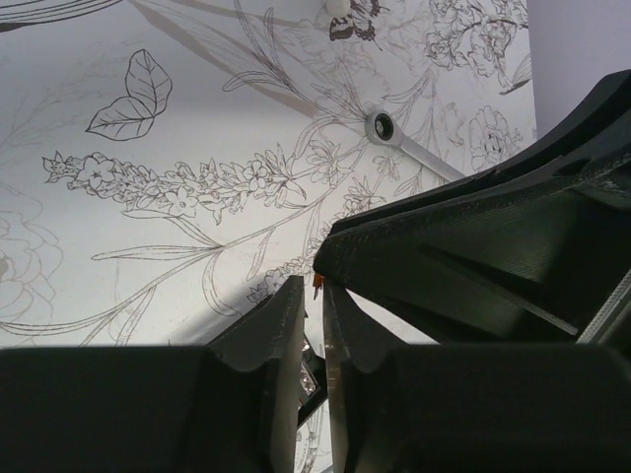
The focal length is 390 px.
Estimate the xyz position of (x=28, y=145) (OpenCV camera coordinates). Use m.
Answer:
(-0.159, -0.051, 0.212)

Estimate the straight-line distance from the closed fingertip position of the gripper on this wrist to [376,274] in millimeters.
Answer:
35

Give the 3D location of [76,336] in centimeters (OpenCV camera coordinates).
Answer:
(-14.1, 5.8, 22.5)

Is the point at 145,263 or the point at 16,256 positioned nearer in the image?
the point at 16,256

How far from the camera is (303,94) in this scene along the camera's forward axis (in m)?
0.322

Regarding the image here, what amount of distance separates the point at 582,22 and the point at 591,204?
603 mm

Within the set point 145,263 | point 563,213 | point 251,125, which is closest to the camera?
point 563,213

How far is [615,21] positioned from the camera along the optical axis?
1.691ft

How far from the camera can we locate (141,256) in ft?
0.811

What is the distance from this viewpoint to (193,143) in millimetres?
267

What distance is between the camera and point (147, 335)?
0.249 meters

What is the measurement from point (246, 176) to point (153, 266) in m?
0.094

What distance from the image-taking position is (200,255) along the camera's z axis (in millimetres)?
270

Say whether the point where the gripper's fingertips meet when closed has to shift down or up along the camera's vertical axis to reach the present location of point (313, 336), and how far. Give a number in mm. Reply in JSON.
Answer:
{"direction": "down", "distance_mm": 66}

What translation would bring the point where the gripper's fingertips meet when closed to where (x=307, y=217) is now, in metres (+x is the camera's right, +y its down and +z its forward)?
(-0.001, -0.035, 0.176)

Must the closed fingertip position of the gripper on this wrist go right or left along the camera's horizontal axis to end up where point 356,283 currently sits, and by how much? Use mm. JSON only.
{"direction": "right", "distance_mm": 20}

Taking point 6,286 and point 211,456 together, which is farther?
point 6,286

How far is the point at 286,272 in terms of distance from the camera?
1.029 feet

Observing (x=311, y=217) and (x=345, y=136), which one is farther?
(x=345, y=136)

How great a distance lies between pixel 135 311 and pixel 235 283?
0.070 meters

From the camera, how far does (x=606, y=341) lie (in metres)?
0.109

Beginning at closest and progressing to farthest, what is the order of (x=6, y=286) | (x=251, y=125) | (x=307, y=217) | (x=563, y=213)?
(x=563, y=213) → (x=6, y=286) → (x=251, y=125) → (x=307, y=217)

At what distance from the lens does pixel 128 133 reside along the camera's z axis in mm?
242

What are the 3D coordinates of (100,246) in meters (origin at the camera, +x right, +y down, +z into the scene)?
(-0.131, 0.005, 0.233)

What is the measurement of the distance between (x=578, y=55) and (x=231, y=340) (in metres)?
0.673

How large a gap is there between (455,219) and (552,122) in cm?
59.6

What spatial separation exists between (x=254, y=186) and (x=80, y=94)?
12.5cm
